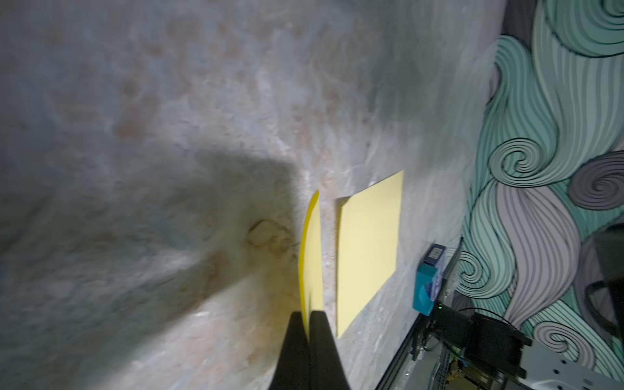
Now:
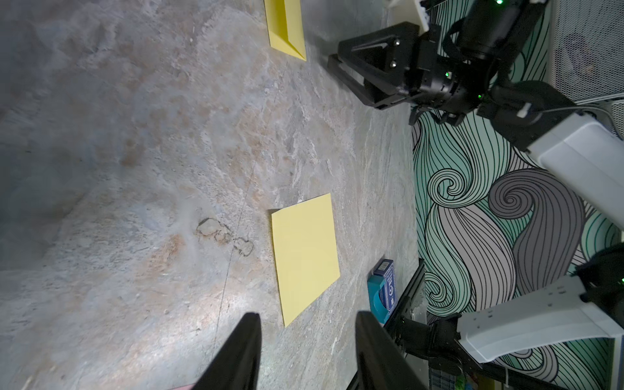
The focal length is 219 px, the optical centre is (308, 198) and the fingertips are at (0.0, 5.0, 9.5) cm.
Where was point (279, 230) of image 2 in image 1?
[345, 225]
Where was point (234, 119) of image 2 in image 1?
[307, 51]
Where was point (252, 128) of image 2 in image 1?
[330, 70]
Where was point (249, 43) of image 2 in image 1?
out of view
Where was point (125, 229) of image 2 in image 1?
[135, 255]
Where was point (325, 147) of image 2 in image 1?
[408, 104]
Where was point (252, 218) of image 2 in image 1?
[316, 213]
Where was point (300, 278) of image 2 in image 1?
[359, 280]
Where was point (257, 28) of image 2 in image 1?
out of view
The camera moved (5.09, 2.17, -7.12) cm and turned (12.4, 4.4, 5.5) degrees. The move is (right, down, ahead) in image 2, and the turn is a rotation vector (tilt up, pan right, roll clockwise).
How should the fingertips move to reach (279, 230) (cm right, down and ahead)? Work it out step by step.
Match in image 1: (345, 225)
Lens distortion: small
With the camera's turn undone = (345, 225) rotated by (-12.4, -4.4, -5.5) degrees = (334, 272)
Shift in x = 334 - 279 = 55 px
Pixels from centre = 334 - 308 = 26 px
Depth = (focal length * move right - pixels from centre * move ahead) / shift = (219 * 5.09 - 26 * (-7.12)) / 55 = (1114.71 - (-185.12)) / 55 = 1299.83 / 55 = 23.6 cm
Right of the camera ≈ -3.1 cm
Down from the camera ≈ 3.2 cm
From the fingertips = (right, down, depth) - fingertips = (-3.1, 3.2, 23.6) - (0.0, 5.0, 9.5) = (-3.1, -1.8, 14.1) cm
Between the fingers? no
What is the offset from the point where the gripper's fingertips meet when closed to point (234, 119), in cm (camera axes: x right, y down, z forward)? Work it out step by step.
Match in image 1: (307, 51)
Lens distortion: small
With the camera's turn undone = (307, 51) rotated by (-12.4, -4.4, -5.5) degrees = (281, 113)
Shift in x = 281 - 234 = 47 px
Pixels from centre = 281 - 308 = -27 px
Depth = (focal length * move right - pixels from centre * move ahead) / shift = (219 * 5.09 - (-27) * (-7.12)) / 47 = (1114.71 - 192.24) / 47 = 922.47 / 47 = 19.6 cm
Right of the camera ≈ -6.6 cm
Down from the camera ≈ -6.6 cm
From the fingertips = (right, down, depth) - fingertips = (-6.6, -6.6, 19.6) - (0.0, 5.0, 9.5) = (-6.6, -11.6, 10.1) cm
Between the fingers? no
